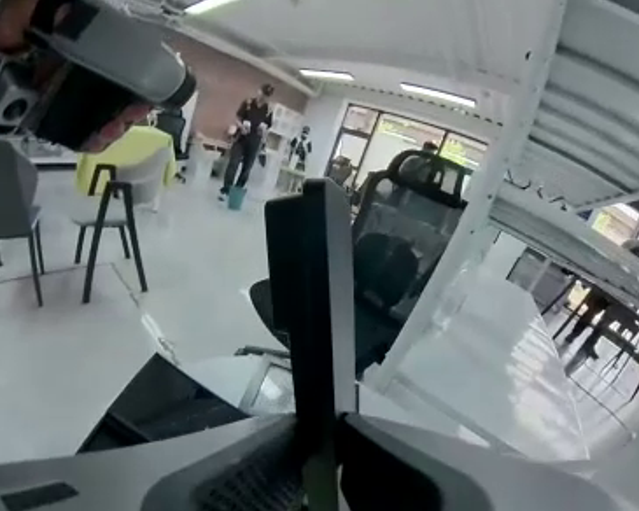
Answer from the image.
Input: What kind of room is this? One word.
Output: Office
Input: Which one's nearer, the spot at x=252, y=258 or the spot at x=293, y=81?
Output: The spot at x=252, y=258.
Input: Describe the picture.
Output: A tilted wrist-camera view shows a gripper in front of a bright indoor room with chairs, a table with a yellow cloth, white shelving, and a person standing in the background.
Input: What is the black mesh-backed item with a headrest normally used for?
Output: It is used for sitting on, usually at a desk.
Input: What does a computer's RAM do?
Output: It temporarily holds the data and programs that the computer is currently using.
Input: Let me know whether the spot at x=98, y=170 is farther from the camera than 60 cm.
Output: Yes.
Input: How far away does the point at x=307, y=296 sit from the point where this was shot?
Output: 9 cm.
